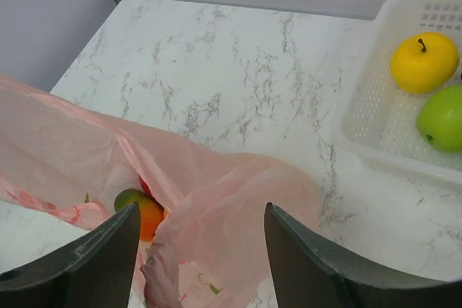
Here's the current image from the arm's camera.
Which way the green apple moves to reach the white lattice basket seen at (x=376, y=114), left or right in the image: left.
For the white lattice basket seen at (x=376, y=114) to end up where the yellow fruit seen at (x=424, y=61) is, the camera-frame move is 4.0 centimeters to the right, 6.2 centimeters up and 4.5 centimeters back.
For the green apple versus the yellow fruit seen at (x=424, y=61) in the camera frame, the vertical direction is down.
